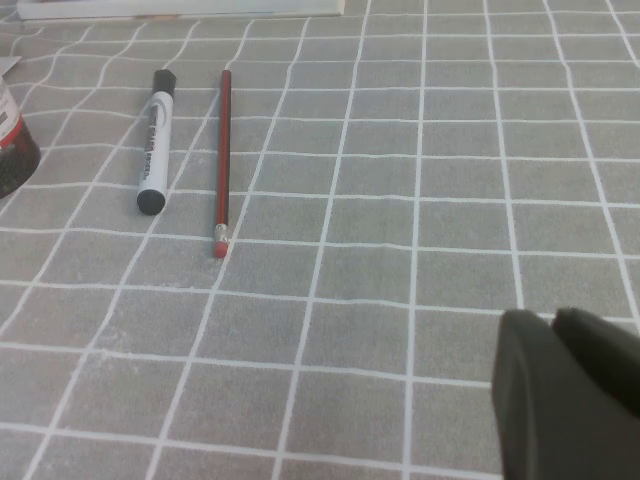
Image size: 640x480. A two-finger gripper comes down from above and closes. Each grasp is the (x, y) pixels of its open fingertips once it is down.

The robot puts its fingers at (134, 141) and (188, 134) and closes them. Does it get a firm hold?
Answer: Yes

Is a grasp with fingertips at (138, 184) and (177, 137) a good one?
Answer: No

